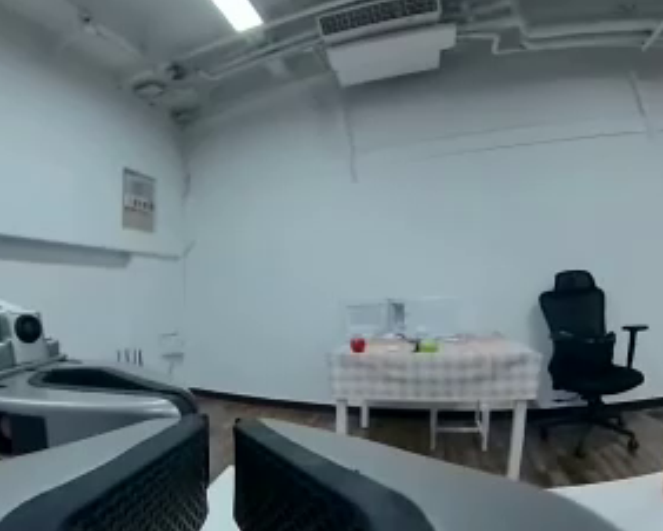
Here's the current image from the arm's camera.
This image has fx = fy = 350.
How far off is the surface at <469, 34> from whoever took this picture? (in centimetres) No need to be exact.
236cm
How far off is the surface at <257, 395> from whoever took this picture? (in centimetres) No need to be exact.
310cm
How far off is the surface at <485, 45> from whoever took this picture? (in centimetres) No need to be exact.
280cm
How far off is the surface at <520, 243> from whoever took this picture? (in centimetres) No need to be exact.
273cm
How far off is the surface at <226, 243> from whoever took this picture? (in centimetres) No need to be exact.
322cm
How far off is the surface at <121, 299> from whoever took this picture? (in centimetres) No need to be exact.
254cm
